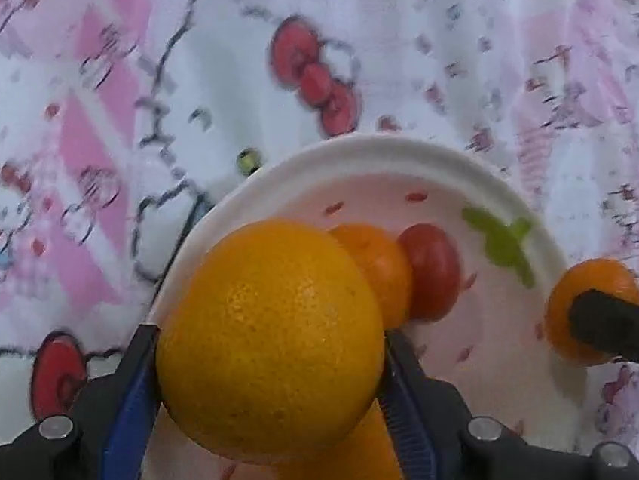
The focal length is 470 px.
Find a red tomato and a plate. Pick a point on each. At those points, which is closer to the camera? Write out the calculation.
Red tomato: pixel (435, 262), depth: about 16.8 cm
Plate: pixel (490, 347), depth: about 19.1 cm
Compare the depths: 16.8 < 19.1
Answer: red tomato
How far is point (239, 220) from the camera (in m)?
0.15
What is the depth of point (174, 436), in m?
0.13
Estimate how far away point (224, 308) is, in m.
0.09
